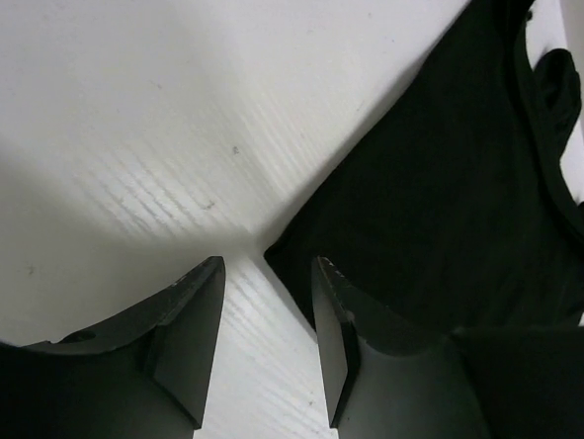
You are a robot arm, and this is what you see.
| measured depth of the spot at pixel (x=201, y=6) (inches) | 5.4 |
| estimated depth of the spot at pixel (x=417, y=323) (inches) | 9.6 |
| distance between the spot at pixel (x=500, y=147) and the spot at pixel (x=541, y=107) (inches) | 2.5 |
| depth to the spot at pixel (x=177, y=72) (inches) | 5.3 |
